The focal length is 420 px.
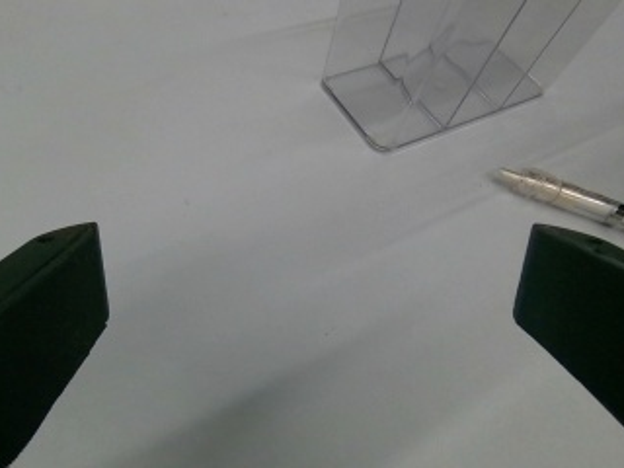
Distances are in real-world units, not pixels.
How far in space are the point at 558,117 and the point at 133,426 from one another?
0.26 m

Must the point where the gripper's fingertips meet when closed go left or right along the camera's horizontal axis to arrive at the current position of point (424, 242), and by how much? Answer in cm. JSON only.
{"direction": "right", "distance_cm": 4.6}

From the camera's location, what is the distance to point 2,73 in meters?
0.20

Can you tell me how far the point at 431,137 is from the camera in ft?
0.73

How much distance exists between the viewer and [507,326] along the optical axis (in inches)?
6.79

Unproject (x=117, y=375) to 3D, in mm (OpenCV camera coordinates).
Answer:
(-65, 47, 136)

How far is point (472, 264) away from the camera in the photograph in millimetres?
185

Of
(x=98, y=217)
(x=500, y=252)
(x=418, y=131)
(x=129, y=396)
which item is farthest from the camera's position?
(x=418, y=131)

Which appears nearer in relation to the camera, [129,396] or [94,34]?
[129,396]

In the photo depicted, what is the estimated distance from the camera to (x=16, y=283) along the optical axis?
0.205ft

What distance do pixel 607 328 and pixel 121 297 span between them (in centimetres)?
14.1

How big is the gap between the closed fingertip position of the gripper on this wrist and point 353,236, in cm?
7.1

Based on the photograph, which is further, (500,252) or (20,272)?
(500,252)

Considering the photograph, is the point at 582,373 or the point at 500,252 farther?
the point at 500,252

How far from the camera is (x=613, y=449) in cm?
15.4

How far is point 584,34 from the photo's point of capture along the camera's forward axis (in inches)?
8.71

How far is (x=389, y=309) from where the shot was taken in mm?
167

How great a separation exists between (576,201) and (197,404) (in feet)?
0.63

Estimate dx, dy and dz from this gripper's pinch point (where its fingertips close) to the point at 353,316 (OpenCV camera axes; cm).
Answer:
(1.3, 2.5, 5.0)

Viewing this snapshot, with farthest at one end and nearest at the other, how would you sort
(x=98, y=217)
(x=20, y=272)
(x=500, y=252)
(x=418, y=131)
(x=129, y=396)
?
1. (x=418, y=131)
2. (x=500, y=252)
3. (x=98, y=217)
4. (x=129, y=396)
5. (x=20, y=272)

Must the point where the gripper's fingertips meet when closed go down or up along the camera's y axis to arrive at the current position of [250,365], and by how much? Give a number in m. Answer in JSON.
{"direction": "down", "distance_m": 0.039}

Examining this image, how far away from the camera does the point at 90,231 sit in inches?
3.22

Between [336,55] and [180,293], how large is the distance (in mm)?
139

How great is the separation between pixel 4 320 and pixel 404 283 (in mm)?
142

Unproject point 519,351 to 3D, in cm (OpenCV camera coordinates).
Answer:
(7.9, 4.5, 16.7)

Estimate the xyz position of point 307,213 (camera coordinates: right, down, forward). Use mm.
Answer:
(-2, -9, 184)

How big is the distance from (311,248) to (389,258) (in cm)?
3.3
